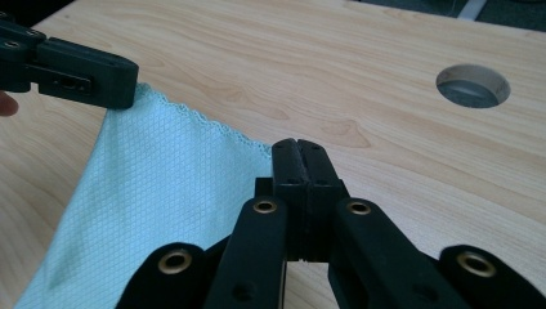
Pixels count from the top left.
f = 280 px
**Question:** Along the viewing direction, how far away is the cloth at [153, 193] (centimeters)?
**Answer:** 14.9

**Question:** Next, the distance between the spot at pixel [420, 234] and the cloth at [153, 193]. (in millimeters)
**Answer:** 152

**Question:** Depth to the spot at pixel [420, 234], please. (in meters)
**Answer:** 0.162

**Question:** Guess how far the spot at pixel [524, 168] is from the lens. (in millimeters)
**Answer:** 174

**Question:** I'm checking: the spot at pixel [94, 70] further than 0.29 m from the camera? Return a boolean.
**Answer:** False

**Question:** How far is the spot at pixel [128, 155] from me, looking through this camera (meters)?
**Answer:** 0.148

